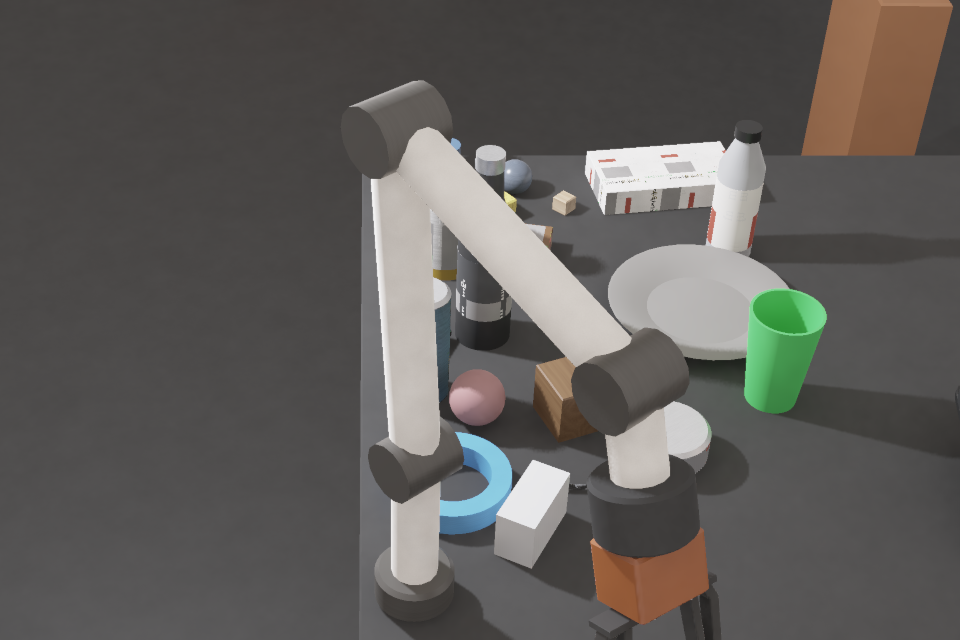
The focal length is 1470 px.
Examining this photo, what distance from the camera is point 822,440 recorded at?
1.491 metres

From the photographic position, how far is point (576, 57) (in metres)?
3.585

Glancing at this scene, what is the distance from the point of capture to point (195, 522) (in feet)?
7.666

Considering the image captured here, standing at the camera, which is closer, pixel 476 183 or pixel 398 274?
pixel 476 183

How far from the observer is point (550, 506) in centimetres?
133.6

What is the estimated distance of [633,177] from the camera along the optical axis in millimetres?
1800

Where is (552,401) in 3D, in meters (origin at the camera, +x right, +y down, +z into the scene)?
(0.072, 0.081, 1.460)

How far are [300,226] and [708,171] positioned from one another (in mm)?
1335

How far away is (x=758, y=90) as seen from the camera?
11.453ft

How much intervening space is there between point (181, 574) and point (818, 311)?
1178mm

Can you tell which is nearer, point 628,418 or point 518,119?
point 628,418

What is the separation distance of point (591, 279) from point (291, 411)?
0.994 meters

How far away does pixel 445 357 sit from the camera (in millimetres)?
1478

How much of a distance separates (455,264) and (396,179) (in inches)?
24.93

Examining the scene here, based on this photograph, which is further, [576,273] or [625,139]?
[625,139]

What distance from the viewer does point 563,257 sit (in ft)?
5.648

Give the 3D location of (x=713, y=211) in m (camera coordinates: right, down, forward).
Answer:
(0.271, -0.126, 1.705)
